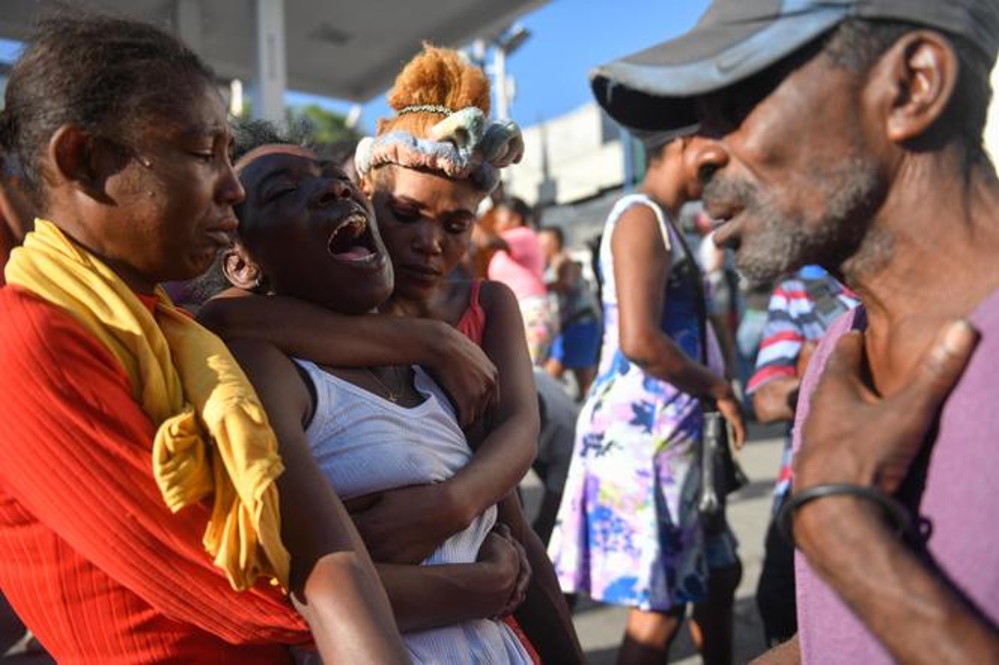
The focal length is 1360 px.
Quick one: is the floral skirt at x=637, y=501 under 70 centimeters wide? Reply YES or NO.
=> YES
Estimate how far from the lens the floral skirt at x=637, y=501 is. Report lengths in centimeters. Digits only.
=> 272.5
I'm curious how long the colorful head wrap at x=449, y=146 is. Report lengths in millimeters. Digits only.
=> 244
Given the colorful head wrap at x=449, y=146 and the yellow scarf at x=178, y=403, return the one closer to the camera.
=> yellow scarf
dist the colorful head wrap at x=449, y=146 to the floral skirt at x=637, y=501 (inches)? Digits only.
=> 40.0
